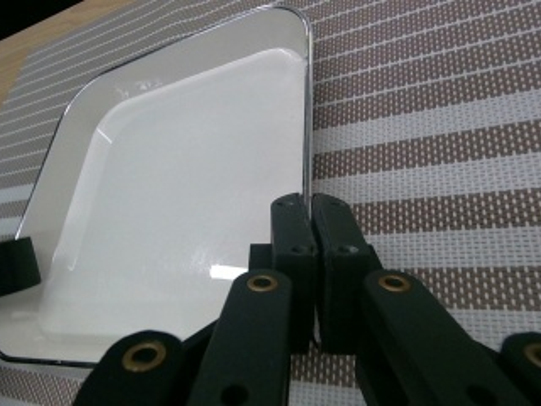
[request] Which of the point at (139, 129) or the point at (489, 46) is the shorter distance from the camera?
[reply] point at (489, 46)
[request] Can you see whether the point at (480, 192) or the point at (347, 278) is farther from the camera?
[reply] point at (480, 192)
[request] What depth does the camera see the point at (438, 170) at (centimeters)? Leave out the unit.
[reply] 12
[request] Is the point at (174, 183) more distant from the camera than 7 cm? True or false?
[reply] true
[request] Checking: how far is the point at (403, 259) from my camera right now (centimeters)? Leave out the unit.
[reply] 11
